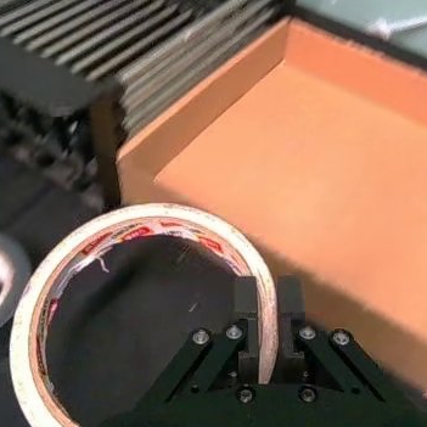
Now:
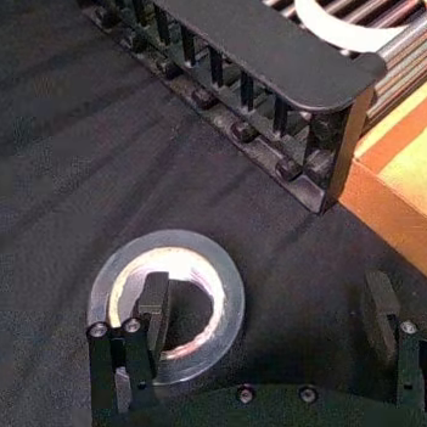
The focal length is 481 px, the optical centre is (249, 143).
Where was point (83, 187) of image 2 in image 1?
out of view
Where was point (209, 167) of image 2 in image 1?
[12, 190]
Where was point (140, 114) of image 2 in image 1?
out of view
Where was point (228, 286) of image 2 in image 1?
[16, 268]
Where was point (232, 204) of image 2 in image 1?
[32, 216]
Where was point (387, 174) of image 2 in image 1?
[162, 176]
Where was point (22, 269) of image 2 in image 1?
out of view
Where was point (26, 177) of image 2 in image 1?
out of view
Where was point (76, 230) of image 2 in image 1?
out of view
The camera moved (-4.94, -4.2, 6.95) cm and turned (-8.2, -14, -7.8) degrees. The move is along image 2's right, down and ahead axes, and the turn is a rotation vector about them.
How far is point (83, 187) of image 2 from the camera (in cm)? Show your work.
Same point in image 1: out of view, so can't triangulate
Depth ≈ 24.0 cm
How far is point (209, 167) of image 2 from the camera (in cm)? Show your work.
Same point in image 1: (12, 190)
Lens distortion: small
Without the rotation = (12, 190) rotated by (8.2, 14, 7.8) degrees = (145, 98)
Disparity in y = 98 − 167 = -69 px
Pixels from centre = 98 − 143 = -45 px
Depth = (focal length × move down − pixels from centre × move ahead) / disparity = (481 × (-4.2) − (-45) × 6.95) / (-69) = (-2020.2 − (-312.75)) / (-69) = -1707.45 / (-69) = 24.7 cm
